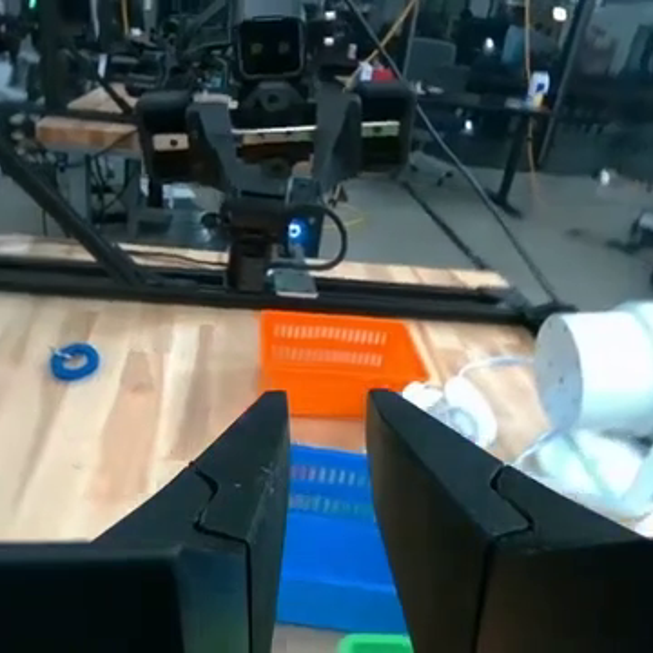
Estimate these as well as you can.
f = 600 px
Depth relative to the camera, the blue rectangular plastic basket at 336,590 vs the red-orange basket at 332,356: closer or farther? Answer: closer
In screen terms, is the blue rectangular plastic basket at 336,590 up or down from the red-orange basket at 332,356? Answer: down
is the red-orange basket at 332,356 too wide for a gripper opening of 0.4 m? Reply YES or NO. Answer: NO
